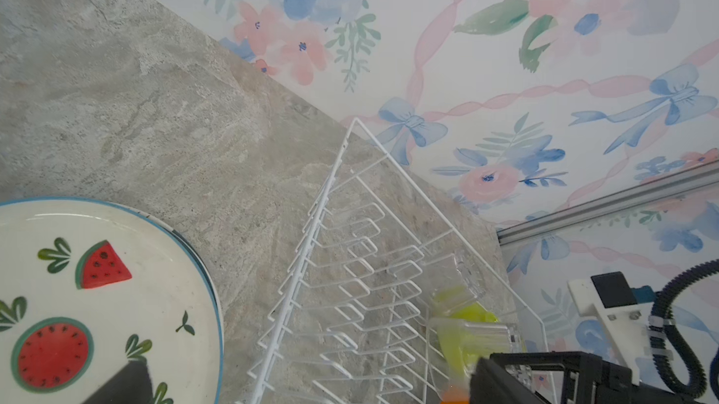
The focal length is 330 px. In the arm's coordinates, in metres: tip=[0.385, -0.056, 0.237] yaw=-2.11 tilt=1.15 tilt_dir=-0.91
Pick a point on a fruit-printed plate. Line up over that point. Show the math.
Fruit-printed plate: pixel (6, 310)
Spot straight below the gripper: (115, 399)
Error right in the image: about -0.080 m
Error up in the image: about 0.043 m
Image right, in the arm's axes = (cos(yaw), sin(yaw)) = (cos(-2.11), sin(-2.11)) = (-0.513, -0.858)
Image up, in the arm's axes = (-sin(yaw), cos(yaw)) = (0.858, -0.513)
Move = error right * image right + error up * image up = -0.080 * (-0.513, -0.858) + 0.043 * (0.858, -0.513) = (0.078, 0.047) m
New position = tip + move = (0.385, -0.056) + (0.078, 0.047) = (0.463, -0.009) m
Distance to move = sqrt(0.078^2 + 0.047^2) = 0.091 m
Already lined up (within 0.02 m)? 0.091 >= 0.02, so no
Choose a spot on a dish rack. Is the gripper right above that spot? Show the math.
Dish rack: pixel (349, 378)
Spot straight below the gripper: (115, 399)
Error right in the image: about 0.226 m
Error up in the image: about 0.018 m
Image right, in the arm's axes = (cos(yaw), sin(yaw)) = (cos(-2.11), sin(-2.11)) = (-0.513, -0.858)
Image up, in the arm's axes = (-sin(yaw), cos(yaw)) = (0.858, -0.513)
Move = error right * image right + error up * image up = 0.226 * (-0.513, -0.858) + 0.018 * (0.858, -0.513) = (-0.100, -0.203) m
New position = tip + move = (0.385, -0.056) + (-0.100, -0.203) = (0.285, -0.259) m
Distance to move = sqrt((-0.100)^2 + (-0.203)^2) = 0.226 m
Lined up (within 0.02 m)? 0.226 >= 0.02, so no
